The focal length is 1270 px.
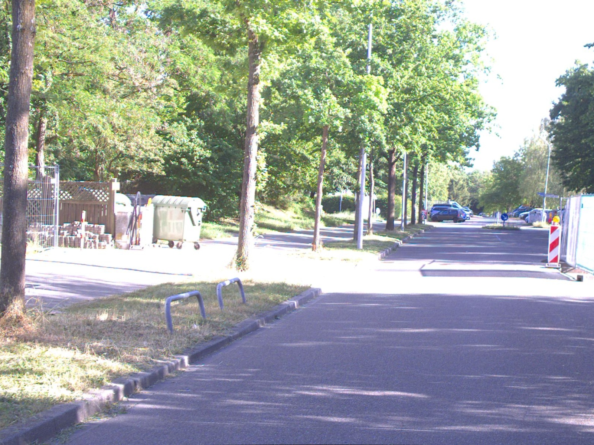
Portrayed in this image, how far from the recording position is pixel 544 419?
9.27 metres

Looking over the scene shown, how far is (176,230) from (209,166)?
22.9 meters

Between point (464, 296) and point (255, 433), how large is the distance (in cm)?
1400

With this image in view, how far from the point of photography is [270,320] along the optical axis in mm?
16493

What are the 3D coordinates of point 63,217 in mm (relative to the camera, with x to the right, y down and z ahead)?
(-6164, -140, 33596)

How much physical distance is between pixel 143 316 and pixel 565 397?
20.4ft

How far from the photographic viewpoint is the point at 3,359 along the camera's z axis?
10.5 metres

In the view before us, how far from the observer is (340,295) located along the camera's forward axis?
22387mm

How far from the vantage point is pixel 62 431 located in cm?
840

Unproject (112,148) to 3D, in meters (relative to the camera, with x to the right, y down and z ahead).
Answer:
(-6.28, -2.50, 43.29)

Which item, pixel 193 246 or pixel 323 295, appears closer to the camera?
pixel 323 295

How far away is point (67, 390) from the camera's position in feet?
31.9

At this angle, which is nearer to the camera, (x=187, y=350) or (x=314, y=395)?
(x=314, y=395)

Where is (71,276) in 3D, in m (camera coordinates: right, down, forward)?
(-3.83, 0.92, 21.64)

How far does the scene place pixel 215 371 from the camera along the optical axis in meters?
11.9

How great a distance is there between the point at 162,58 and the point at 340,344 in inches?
1100

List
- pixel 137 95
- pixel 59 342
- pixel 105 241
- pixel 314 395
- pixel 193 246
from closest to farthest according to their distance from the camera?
pixel 314 395
pixel 59 342
pixel 105 241
pixel 193 246
pixel 137 95

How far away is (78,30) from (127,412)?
26560 millimetres

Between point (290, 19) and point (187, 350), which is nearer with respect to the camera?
point (187, 350)

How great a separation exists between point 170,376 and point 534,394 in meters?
3.17

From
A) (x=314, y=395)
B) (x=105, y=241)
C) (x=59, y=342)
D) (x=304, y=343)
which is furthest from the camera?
(x=105, y=241)

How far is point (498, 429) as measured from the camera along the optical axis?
8.96 meters

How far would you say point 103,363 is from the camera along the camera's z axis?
425 inches
